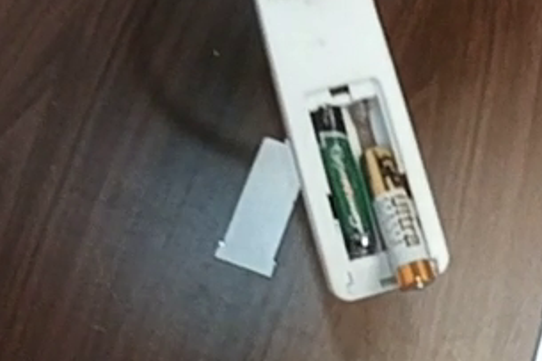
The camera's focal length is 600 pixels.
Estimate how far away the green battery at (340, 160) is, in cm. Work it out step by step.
Real size ≈ 4.4 cm
Edge pixels: (327, 108), (364, 254)
Apparent size = √((364 - 327)² + (254 - 108)²) = 151 px
Distance = focal length × real size / apparent size = 600 × 4.4 / 151 = 17.5 cm
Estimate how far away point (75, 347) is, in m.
0.23
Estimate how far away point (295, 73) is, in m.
0.18
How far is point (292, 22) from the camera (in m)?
0.18
